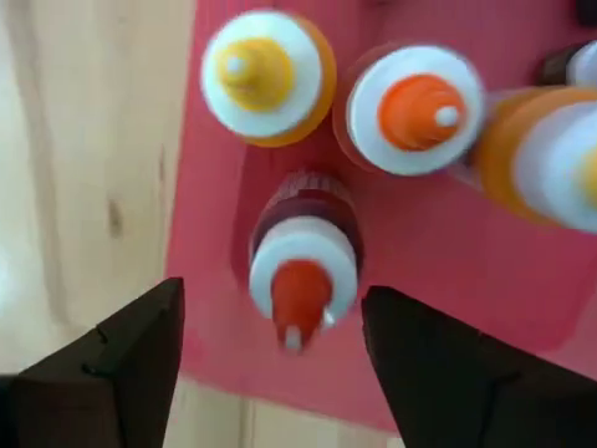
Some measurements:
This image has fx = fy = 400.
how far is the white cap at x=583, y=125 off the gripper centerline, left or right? right 2.4in
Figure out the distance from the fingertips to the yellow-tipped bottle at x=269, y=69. 2.3in
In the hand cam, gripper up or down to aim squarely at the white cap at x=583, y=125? up
